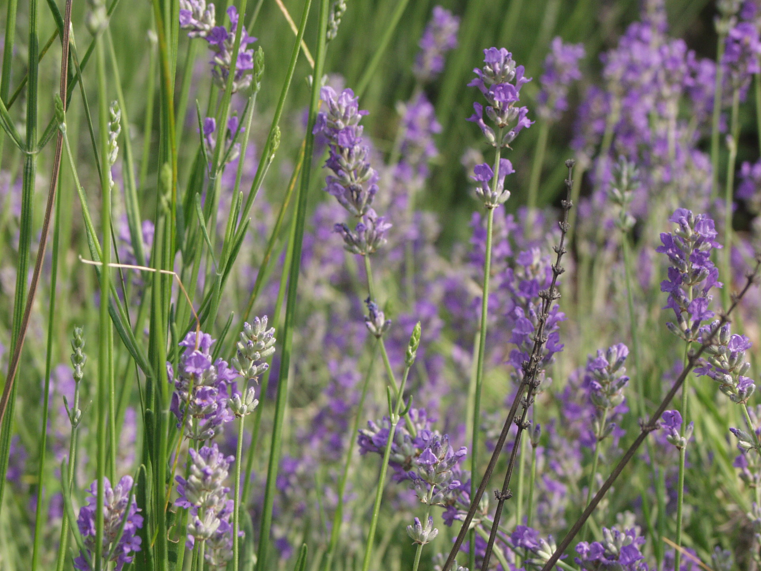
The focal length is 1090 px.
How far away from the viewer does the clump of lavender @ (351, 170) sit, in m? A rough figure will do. 0.33
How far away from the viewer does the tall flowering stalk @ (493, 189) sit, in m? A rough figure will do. 0.32
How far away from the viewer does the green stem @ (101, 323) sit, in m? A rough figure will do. 0.26
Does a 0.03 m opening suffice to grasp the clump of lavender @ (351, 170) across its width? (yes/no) yes
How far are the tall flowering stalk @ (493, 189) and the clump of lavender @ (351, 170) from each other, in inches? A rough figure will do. 2
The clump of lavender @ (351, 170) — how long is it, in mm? 52
